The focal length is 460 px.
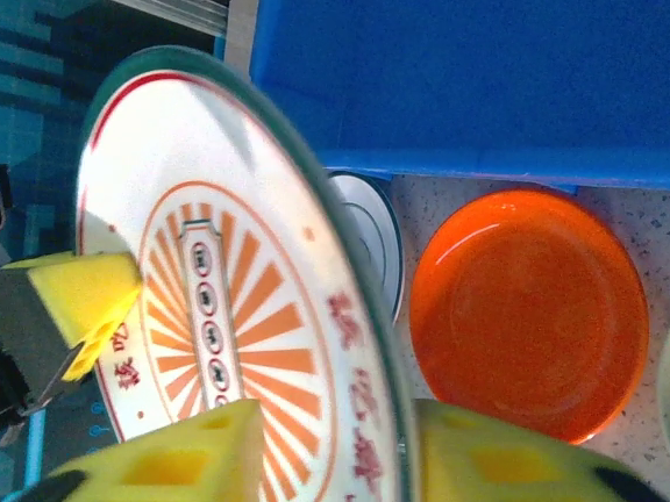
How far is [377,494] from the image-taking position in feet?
0.289

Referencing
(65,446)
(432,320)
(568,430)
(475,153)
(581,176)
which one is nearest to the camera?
(581,176)

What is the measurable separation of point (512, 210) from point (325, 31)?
24.9 centimetres

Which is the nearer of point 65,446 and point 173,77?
point 173,77

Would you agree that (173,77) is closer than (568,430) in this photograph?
Yes

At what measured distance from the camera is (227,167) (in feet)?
0.382

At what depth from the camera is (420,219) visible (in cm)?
35.3

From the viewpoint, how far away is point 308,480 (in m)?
0.115

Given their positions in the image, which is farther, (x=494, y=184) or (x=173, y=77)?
(x=494, y=184)

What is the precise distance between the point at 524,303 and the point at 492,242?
0.144ft

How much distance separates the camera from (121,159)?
0.523 ft

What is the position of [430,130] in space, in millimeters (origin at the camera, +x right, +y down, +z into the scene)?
(72, -91, 344)

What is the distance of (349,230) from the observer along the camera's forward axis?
80 mm

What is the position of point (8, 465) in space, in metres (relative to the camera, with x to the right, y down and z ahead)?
(-0.473, 0.311, 0.645)

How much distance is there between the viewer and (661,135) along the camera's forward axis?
0.222 m

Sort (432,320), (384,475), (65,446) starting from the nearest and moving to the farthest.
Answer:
(384,475), (432,320), (65,446)

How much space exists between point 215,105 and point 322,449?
85 mm

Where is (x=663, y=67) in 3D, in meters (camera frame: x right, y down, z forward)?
(0.160, -0.090, 0.223)

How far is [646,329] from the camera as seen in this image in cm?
20.9

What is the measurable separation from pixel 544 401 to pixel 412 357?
0.108 meters

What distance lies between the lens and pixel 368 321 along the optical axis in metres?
0.080

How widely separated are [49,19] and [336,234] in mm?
770

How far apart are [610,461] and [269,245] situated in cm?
7.9
